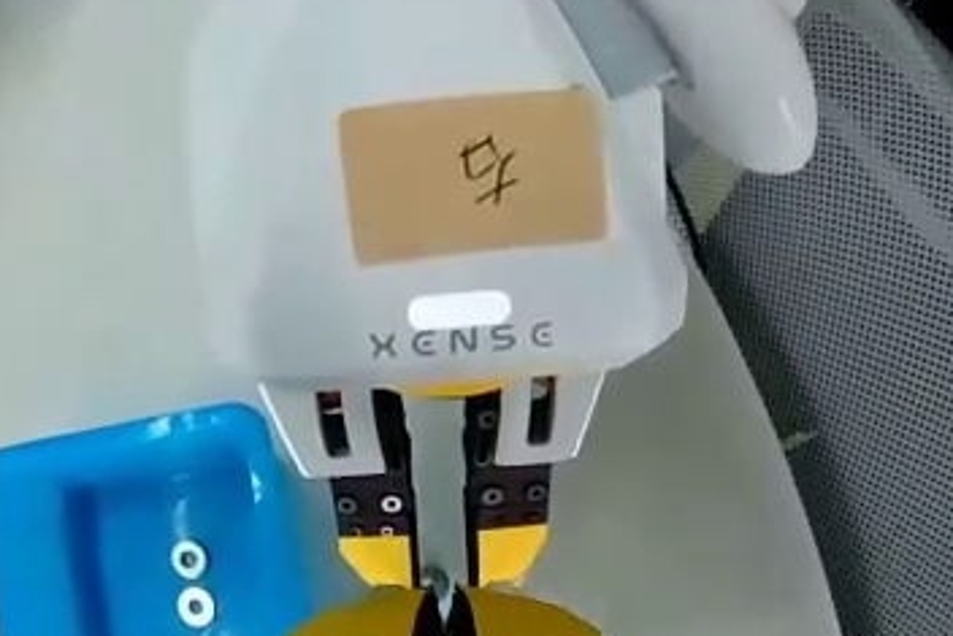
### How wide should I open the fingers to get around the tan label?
1.4cm.

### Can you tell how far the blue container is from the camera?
20.5cm.

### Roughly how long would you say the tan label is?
2.5cm.

